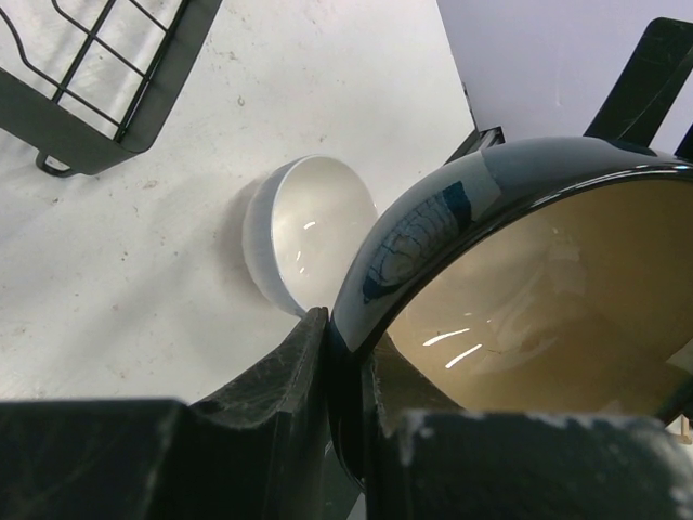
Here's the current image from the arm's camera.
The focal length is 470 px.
How far off is point <159, 143> from whoever took this picture? In cm, please. Use a full sentence.
By my estimate, point <159, 143> is 30 cm from the camera.

Point <496, 55> — depth? In cm, please. Use a full sentence.
Point <496, 55> has a depth from the camera of 70 cm.

In three-dimensional space, how far apart are point <295, 495> and point <159, 143>? In cm, please. Use a full sentence.
The vector from point <295, 495> to point <159, 143> has a length of 29 cm.

